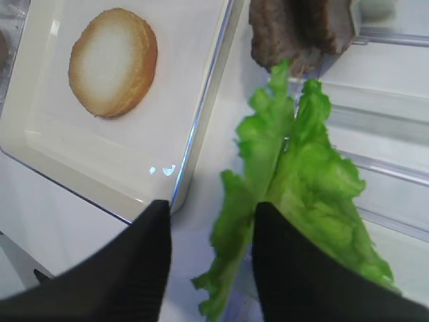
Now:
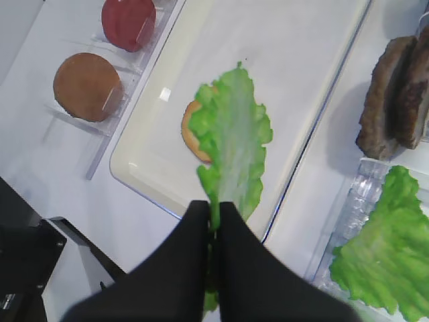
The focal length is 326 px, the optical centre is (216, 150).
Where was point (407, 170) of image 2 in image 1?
[320, 86]
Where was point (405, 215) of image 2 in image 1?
[313, 153]
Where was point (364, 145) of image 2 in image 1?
[262, 58]
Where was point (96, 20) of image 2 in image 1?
out of view
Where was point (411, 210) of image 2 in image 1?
[320, 146]
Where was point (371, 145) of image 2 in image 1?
[271, 54]
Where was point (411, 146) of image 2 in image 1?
[333, 50]
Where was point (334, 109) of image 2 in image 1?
[247, 20]
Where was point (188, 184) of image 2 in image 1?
[91, 148]
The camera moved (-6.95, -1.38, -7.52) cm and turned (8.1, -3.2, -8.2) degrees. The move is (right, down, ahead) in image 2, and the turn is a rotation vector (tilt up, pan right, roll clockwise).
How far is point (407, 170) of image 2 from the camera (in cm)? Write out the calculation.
Match in image 1: (320, 86)
Lens distortion: small
Corrected for the turn = (320, 86) rotated by (-8.1, 3.2, 8.2) degrees = (344, 149)
Disparity in x = 344 − 407 = -63 px
Pixels from centre = 344 − 216 = 128 px
Depth = (focal length × move right − pixels from centre × move ahead) / disparity = (326 × (-6.95) − 128 × (-7.52)) / (-63) = (-2265.7 − (-962.56)) / (-63) = -1303.14 / (-63) = 20.7 cm
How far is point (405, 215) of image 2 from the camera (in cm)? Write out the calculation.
Match in image 1: (313, 153)
Lens distortion: small
Corrected for the turn = (313, 153) rotated by (-8.1, 3.2, 8.2) degrees = (330, 216)
Disparity in x = 330 − 405 = -75 px
Pixels from centre = 330 − 216 = 114 px
Depth = (focal length × move right − pixels from centre × move ahead) / disparity = (326 × (-6.95) − 114 × (-7.52)) / (-75) = (-2265.7 − (-857.28)) / (-75) = -1408.42 / (-75) = 18.8 cm
